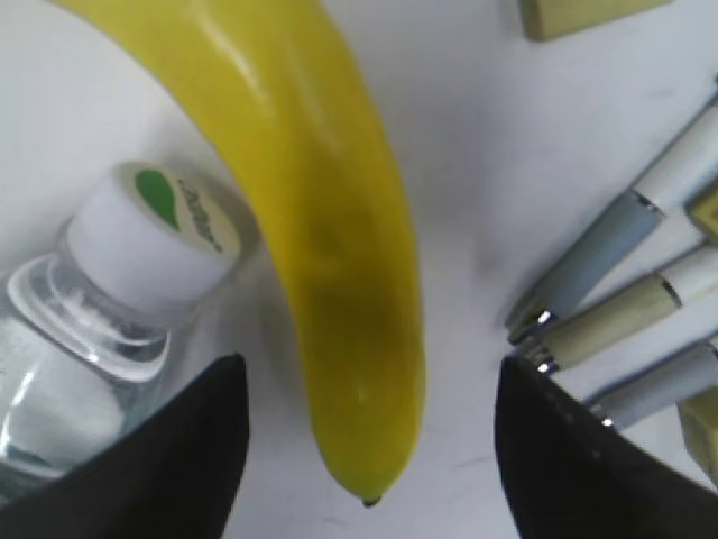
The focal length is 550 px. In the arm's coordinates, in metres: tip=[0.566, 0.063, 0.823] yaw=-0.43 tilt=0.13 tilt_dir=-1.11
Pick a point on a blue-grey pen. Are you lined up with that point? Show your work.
Blue-grey pen: pixel (687, 165)
Spot straight below the gripper: (352, 288)
Offset right in the picture ≈ 0.097 m
Offset up in the picture ≈ 0.037 m
Picture right, in the arm's axes = (cos(yaw), sin(yaw)) = (cos(-0.43), sin(-0.43)) = (0.909, -0.417)
Picture up, in the arm's axes = (-sin(yaw), cos(yaw)) = (0.417, 0.909)
Move = offset right · picture right + offset up · picture up = 0.097 · (0.909, -0.417) + 0.037 · (0.417, 0.909) = (0.104, -0.007) m
Target = tip + move = (0.566, 0.063) + (0.104, -0.007) = (0.670, 0.056) m
Distance to move = √(0.104² + (-0.007)²) = 0.104 m
Lined up (within 0.02 m)? 0.104 ≥ 0.02, so no
